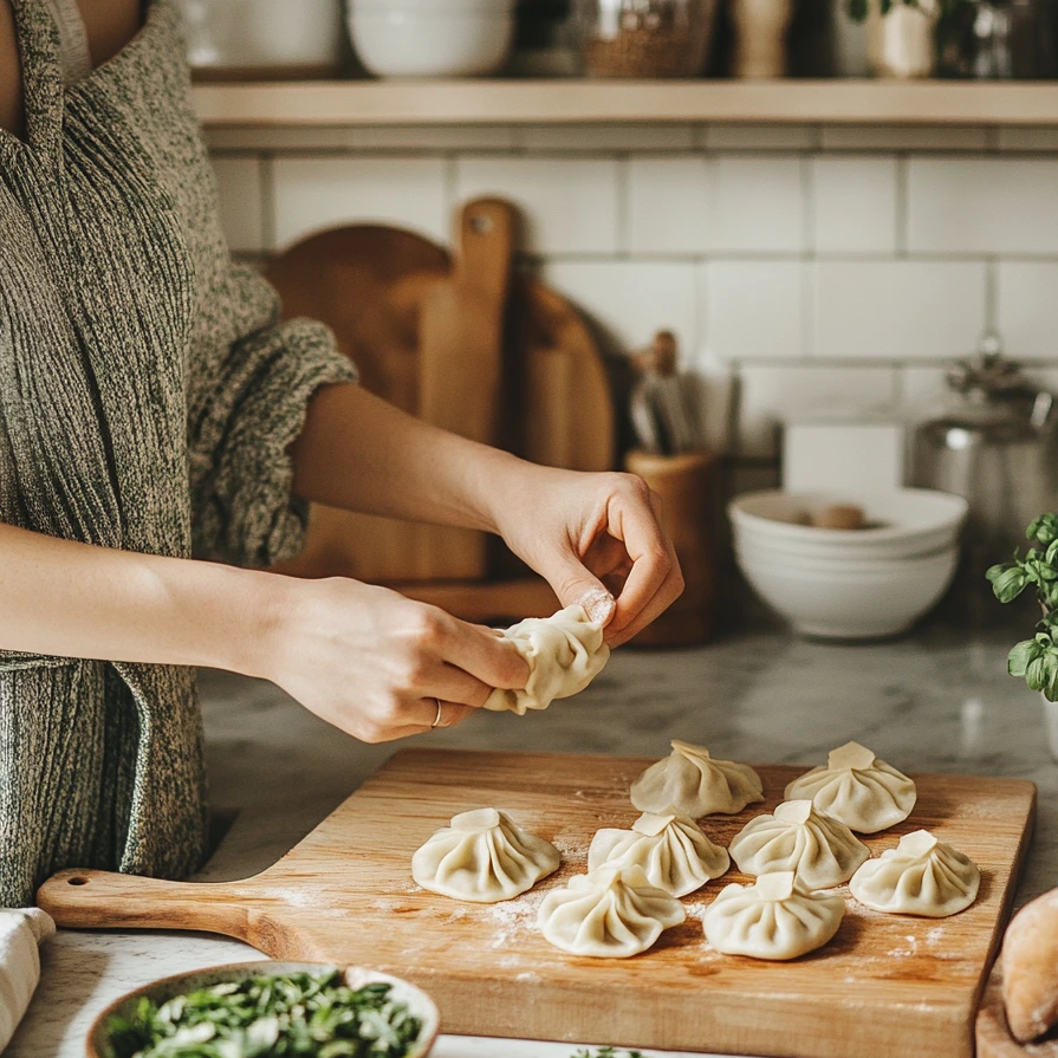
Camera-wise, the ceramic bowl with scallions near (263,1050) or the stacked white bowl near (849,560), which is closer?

the ceramic bowl with scallions

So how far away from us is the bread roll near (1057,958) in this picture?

106 centimetres

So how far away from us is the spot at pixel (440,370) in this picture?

187 centimetres

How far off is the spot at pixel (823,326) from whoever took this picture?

191 centimetres

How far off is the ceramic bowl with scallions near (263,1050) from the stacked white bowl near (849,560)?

86 centimetres

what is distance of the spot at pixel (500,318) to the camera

188 centimetres

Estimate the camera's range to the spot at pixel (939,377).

192 centimetres

